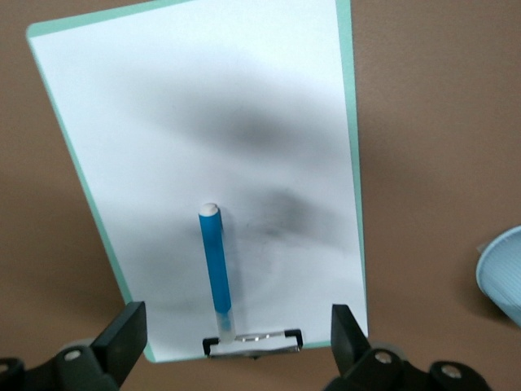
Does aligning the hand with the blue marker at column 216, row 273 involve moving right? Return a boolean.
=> false
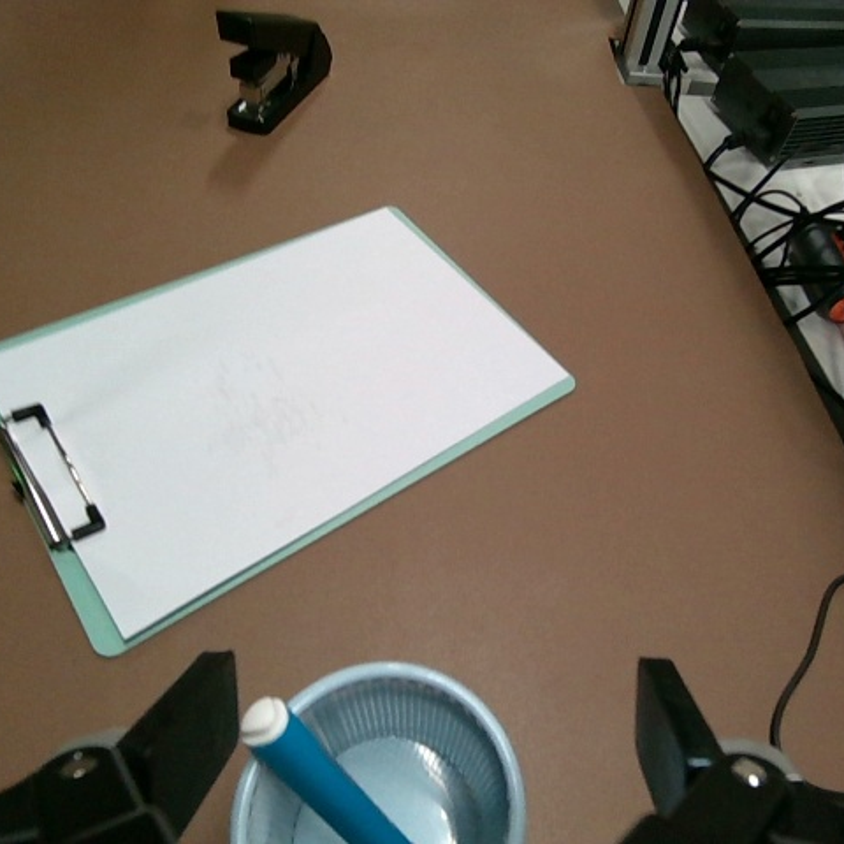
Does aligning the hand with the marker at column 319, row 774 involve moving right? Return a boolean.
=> false
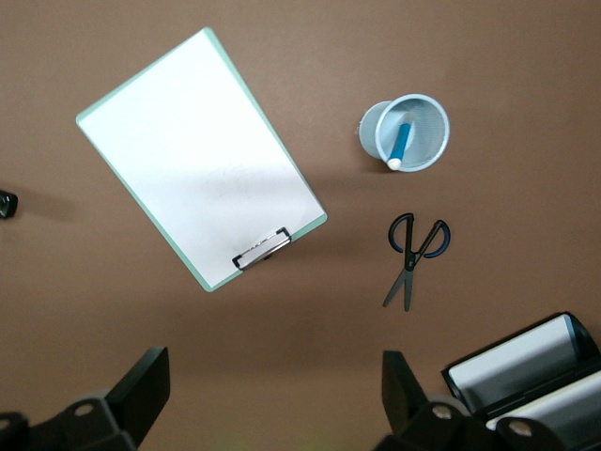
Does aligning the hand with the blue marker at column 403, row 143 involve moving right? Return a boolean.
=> true
